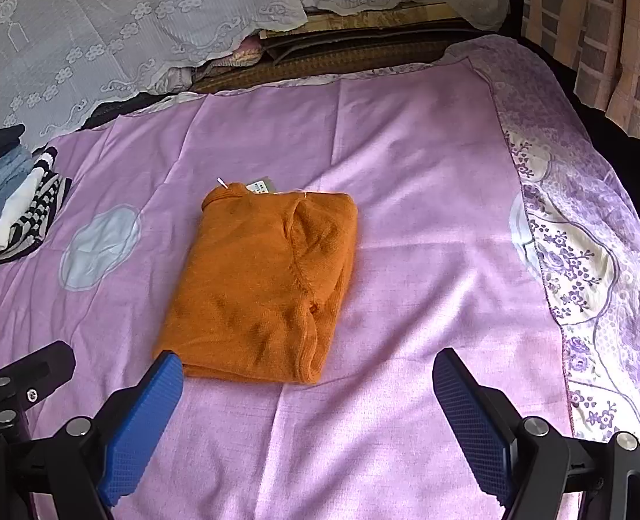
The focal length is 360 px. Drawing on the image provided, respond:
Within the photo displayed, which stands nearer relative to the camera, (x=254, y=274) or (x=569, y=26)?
(x=254, y=274)

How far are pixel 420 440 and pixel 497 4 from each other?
2.555 feet

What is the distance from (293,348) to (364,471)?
104 mm

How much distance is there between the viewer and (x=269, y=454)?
237 mm

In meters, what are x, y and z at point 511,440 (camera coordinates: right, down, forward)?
(0.045, 0.042, 0.067)

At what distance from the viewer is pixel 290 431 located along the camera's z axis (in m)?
0.246

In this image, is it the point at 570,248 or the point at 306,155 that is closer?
the point at 570,248

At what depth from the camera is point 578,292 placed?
0.894ft

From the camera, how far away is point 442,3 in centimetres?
55.8

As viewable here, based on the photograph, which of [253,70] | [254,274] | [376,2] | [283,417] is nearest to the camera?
[283,417]

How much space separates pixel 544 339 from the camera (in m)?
0.241

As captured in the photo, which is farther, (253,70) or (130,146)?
(253,70)

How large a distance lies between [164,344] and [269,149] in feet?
1.058

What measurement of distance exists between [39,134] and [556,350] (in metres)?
1.124

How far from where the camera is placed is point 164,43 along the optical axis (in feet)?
2.025

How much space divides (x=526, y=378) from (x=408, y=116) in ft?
1.235

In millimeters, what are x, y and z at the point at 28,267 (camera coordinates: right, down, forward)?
(-480, 13, 445)

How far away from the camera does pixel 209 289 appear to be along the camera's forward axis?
0.973 ft

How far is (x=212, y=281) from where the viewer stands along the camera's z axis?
0.301m

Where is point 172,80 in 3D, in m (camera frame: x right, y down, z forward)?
(-0.337, -0.415, 0.697)

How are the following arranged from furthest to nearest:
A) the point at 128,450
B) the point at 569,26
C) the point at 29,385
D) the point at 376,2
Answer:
the point at 376,2 → the point at 569,26 → the point at 29,385 → the point at 128,450

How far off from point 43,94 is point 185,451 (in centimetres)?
92.0

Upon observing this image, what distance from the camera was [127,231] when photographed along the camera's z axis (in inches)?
17.60
